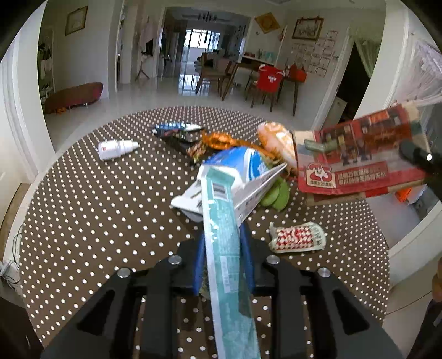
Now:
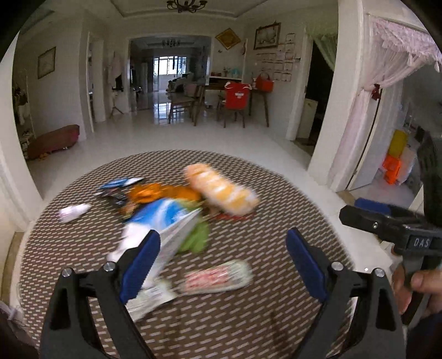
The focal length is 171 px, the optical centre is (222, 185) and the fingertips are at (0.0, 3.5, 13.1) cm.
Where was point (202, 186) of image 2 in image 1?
[280, 145]
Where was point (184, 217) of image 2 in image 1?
[273, 169]
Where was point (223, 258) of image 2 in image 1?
[299, 219]
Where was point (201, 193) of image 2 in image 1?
[277, 152]
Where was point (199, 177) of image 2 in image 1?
[276, 136]
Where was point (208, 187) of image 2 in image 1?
[287, 147]
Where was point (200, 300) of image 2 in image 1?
[289, 259]
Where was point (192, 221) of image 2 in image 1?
[277, 175]
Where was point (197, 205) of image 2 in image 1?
[274, 163]
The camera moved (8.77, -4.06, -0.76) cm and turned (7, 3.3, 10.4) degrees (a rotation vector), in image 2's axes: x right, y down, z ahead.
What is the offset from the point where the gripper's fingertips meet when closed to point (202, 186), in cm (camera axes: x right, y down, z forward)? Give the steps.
In image 1: (280, 145)
Lens distortion: small
Corrected for the turn = (280, 145) rotated by (-7, -3.3, -10.4) degrees = (262, 158)
Shift in x = 262 - 202 = 60 px
Pixels from centre = 262 - 222 = 40 px
Depth = (focal length * move right - pixels from centre * move ahead) / shift = (171 * 8.77 - 40 * (-0.76)) / 60 = (1499.67 - (-30.4)) / 60 = 1530.07 / 60 = 25.5 cm
Right of the camera = (x - centre x) * depth / focal length = (202 - 222) * 25.5 / 171 = -3.0 cm
Down from the camera = (y - centre y) * depth / focal length = (186 - 185) * 25.5 / 171 = 0.1 cm
Offset = (right, down, depth) - fingertips = (-3.0, 0.1, 25.5) - (0.0, 3.5, 13.1) = (-3.0, -3.4, 12.4) cm
Between the fingers? no
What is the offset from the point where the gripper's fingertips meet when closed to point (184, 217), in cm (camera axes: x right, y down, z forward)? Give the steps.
In image 1: (273, 169)
Lens distortion: small
Corrected for the turn = (273, 169) rotated by (-7, -3.3, -10.4) degrees = (260, 182)
Shift in x = 260 - 184 = 76 px
Pixels from centre = 260 - 222 = 38 px
Depth = (focal length * move right - pixels from centre * move ahead) / shift = (171 * 8.77 - 38 * (-0.76)) / 76 = (1499.67 - (-28.88)) / 76 = 1528.55 / 76 = 20.1 cm
Right of the camera ≈ -4.6 cm
Down from the camera ≈ 4.0 cm
Offset = (right, down, depth) - fingertips = (-4.6, 4.0, 20.1) - (0.0, 3.5, 13.1) = (-4.6, 0.5, 7.0) cm
Between the fingers? no
